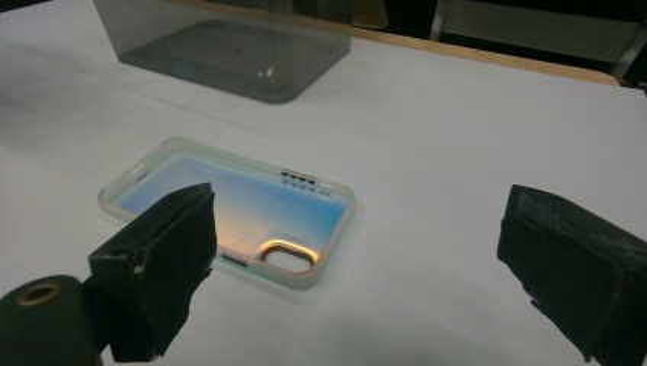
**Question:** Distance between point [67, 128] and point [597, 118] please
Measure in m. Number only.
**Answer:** 0.452

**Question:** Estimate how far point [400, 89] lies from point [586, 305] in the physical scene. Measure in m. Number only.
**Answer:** 0.289

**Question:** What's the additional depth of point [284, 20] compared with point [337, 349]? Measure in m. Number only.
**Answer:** 0.112

